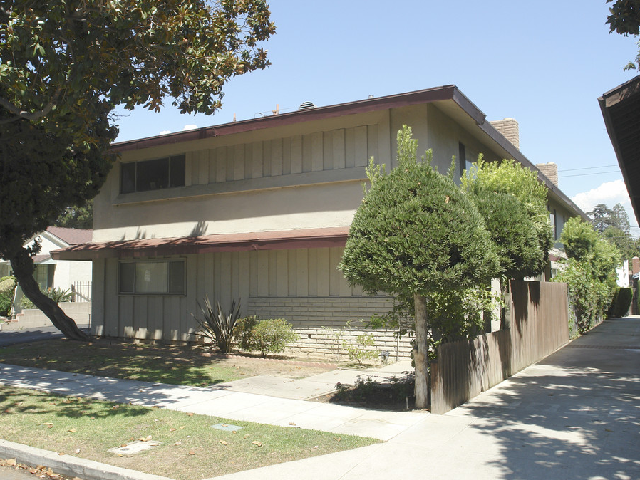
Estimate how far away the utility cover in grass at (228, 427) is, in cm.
742.2
